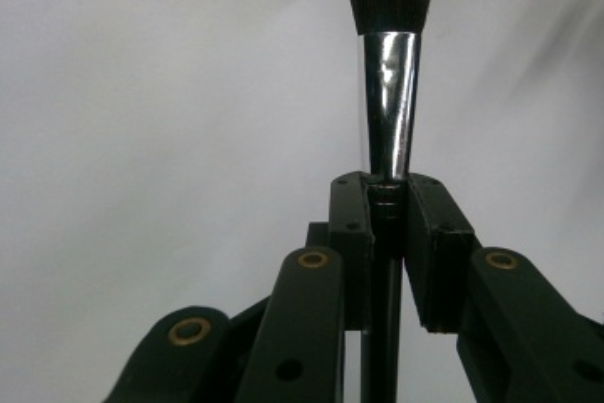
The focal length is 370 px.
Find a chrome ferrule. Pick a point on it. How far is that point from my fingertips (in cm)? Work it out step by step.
Where the fingertips would meet: pixel (379, 208), depth ~ 11.2 cm
Chrome ferrule: pixel (388, 47), depth ~ 7.7 cm
Forward = object depth - fingertip depth = 7.7 - 11.2 = -3.5 cm
Right of the fingertips ~ -0.1 cm
Down from the fingertips ~ -3.4 cm
Total distance = sqrt(forward**2 + right**2 + down**2) = sqrt((-3.5)**2 + (-0.1)**2 + (-3.4)**2) = 4.9 cm
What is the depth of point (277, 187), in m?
0.182
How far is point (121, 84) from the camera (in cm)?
16.5
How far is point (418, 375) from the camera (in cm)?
19.0
